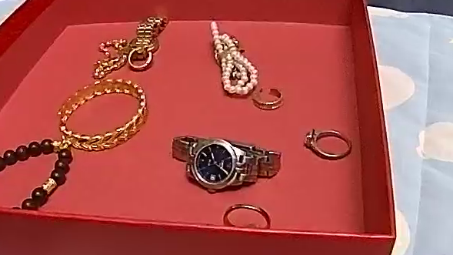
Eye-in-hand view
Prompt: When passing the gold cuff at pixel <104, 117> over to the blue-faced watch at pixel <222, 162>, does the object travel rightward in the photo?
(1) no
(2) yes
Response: 2

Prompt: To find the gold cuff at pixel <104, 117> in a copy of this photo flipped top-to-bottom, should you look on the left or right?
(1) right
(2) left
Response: 2

